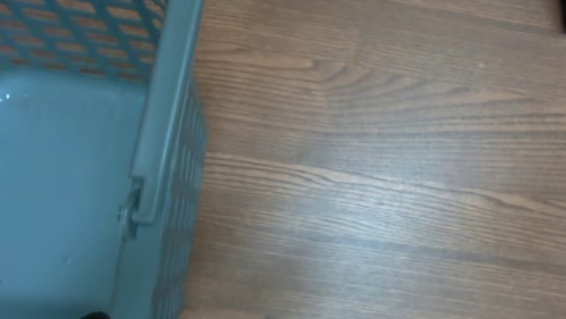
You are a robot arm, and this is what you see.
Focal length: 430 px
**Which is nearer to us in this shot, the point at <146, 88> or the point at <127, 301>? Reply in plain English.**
Between the point at <146, 88> and the point at <127, 301>, the one more in the foreground is the point at <127, 301>.

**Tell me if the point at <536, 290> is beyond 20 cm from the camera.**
Yes

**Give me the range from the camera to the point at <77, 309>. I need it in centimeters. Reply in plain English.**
The range from the camera to the point at <77, 309> is 44.8 cm.

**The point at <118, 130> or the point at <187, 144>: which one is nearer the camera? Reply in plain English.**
In this photo, of the point at <118, 130> and the point at <187, 144>, the one closer to the camera is the point at <187, 144>.

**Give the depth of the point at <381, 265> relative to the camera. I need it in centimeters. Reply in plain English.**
In camera coordinates, the point at <381, 265> has a depth of 45.3 cm.

